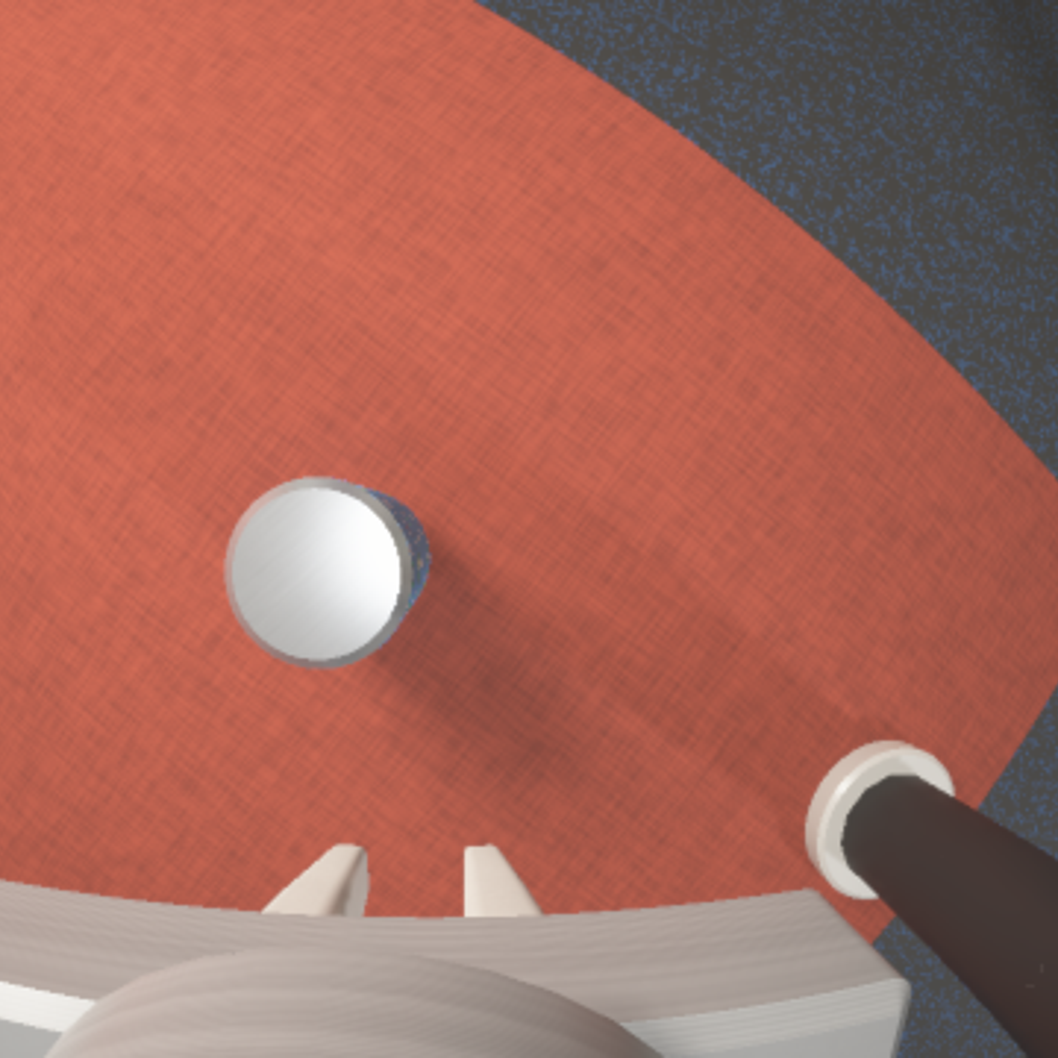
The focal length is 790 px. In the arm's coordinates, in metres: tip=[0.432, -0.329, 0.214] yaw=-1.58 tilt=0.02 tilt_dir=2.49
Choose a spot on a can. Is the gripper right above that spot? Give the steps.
Can: at (324, 571)
Spot straight below the gripper: (449, 657)
Gap right in the picture ≈ -0.037 m
Gap up in the picture ≈ 0.050 m
Picture right, in the arm's axes = (cos(yaw), sin(yaw)) = (cos(-1.58), sin(-1.58)) = (-0.009, -1.000)
Picture up, in the arm's axes = (-sin(yaw), cos(yaw)) = (1.000, -0.009)
Move = gap right * picture right + gap up * picture up = -0.037 * (-0.009, -1.000) + 0.050 * (1.000, -0.009) = (0.050, 0.037) m
Goal = tip + move = (0.432, -0.329) + (0.050, 0.037) = (0.482, -0.292) m
Length of the move = sqrt(0.050^2 + 0.037^2) = 0.062 m
Lined up (within 0.02 m)? 0.062 >= 0.02, so no
